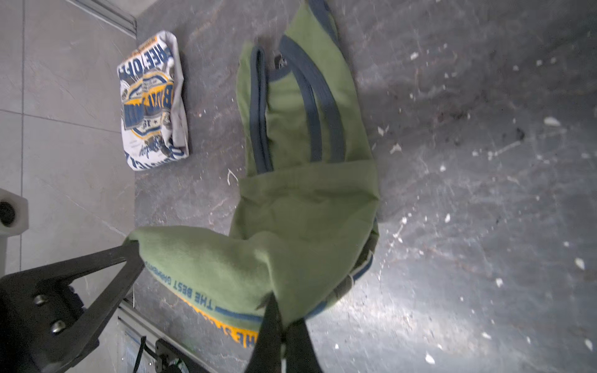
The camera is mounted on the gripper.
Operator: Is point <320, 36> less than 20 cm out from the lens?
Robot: No
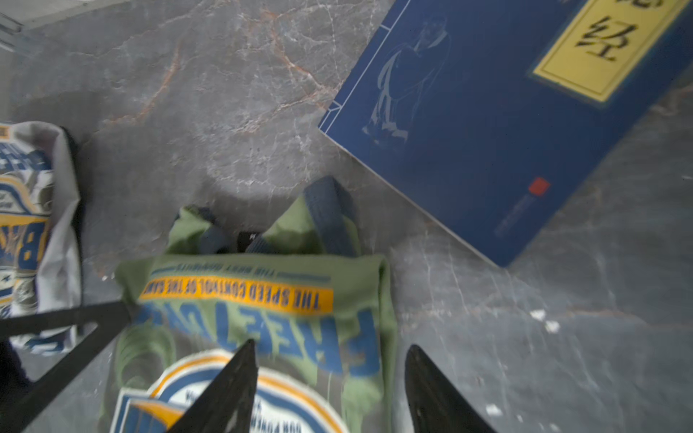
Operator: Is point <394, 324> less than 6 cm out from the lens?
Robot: No
